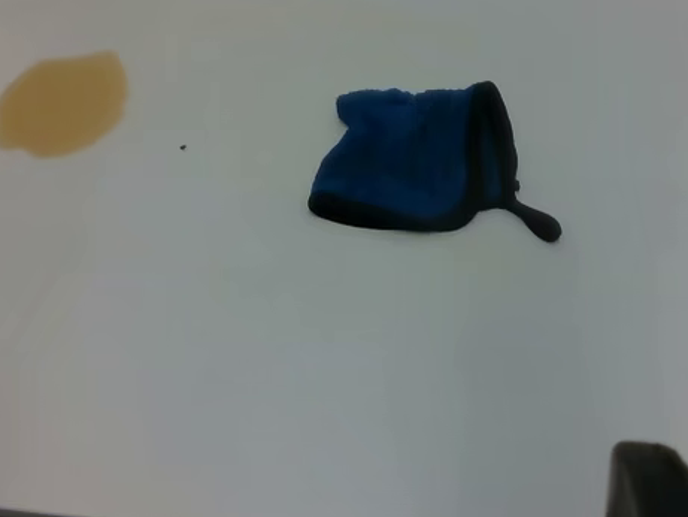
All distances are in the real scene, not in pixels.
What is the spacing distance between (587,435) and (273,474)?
167 mm

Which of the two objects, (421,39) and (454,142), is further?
(421,39)

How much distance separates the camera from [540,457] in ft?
1.564

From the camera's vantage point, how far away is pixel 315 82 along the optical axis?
0.623 m

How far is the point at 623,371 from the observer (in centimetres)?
50.1

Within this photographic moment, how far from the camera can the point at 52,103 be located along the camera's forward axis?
0.619 meters

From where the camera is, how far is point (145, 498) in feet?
1.556

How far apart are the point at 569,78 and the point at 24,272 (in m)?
0.374

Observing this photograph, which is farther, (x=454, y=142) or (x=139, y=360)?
(x=454, y=142)

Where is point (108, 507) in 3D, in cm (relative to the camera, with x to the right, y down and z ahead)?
(-12.1, 12.7, 47.3)

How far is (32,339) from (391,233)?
0.217m

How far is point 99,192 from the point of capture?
1.900 feet

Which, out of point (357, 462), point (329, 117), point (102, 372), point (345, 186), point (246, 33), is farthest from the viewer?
point (246, 33)

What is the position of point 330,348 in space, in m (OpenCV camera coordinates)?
(-0.008, 0.051, 0.515)

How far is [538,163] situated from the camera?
1.903 ft

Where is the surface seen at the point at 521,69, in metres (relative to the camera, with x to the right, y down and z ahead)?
(0.123, -0.130, 0.624)

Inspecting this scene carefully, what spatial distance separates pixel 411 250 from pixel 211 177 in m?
0.138

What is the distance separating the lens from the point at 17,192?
0.581 metres

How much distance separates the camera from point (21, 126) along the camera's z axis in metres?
0.610

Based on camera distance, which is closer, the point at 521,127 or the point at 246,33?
the point at 521,127

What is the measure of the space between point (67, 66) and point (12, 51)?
0.043 meters

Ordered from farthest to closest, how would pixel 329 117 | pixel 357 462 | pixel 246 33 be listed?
1. pixel 246 33
2. pixel 329 117
3. pixel 357 462

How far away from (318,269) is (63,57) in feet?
0.826
